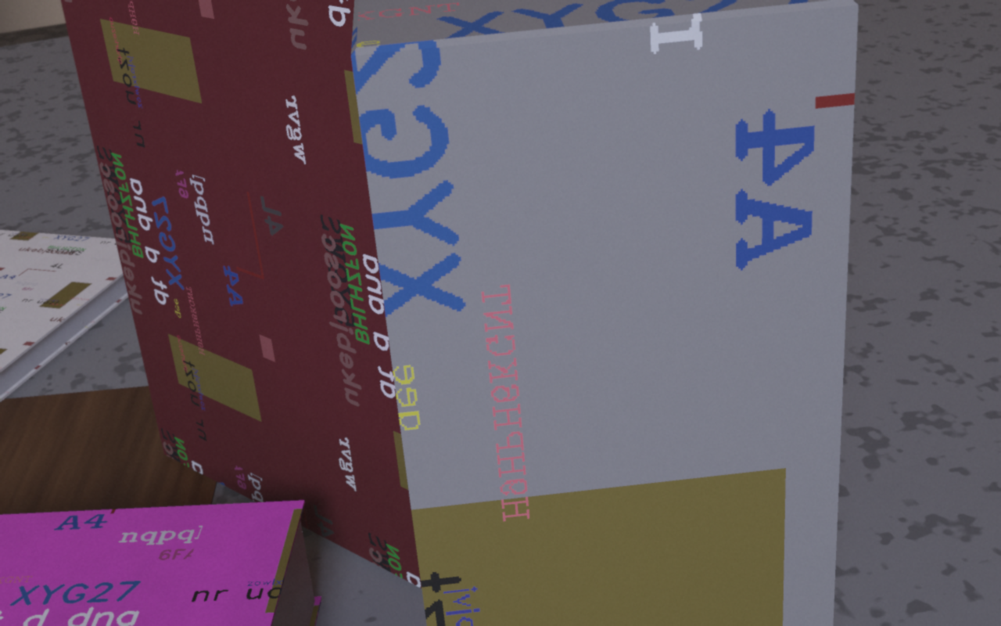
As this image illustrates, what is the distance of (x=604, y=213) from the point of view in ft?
0.640

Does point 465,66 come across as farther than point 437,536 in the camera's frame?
No

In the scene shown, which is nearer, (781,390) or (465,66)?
(465,66)

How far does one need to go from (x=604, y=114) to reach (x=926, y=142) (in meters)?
0.513

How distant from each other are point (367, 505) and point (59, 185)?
0.383 meters

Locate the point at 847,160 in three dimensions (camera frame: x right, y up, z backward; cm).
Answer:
(4.9, 2.1, -19.4)

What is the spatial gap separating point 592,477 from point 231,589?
0.514 feet

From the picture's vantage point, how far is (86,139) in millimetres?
763

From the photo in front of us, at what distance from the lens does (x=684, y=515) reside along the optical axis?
8.67 inches

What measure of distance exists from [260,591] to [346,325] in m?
0.072

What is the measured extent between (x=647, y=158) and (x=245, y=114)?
7.34 inches

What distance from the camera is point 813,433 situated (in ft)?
0.706

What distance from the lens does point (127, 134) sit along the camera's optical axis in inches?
15.65

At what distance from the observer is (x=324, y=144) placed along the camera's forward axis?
338mm

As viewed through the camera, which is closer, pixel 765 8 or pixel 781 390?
pixel 765 8

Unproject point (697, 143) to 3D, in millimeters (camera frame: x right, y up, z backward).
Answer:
(27, 24, -192)

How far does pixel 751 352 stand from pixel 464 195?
5.1 cm

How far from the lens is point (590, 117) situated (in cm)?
18.9

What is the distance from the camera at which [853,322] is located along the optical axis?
1.671 ft

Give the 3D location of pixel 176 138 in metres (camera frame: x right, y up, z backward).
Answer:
(-0.090, 0.048, -0.381)

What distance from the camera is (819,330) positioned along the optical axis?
0.207 metres
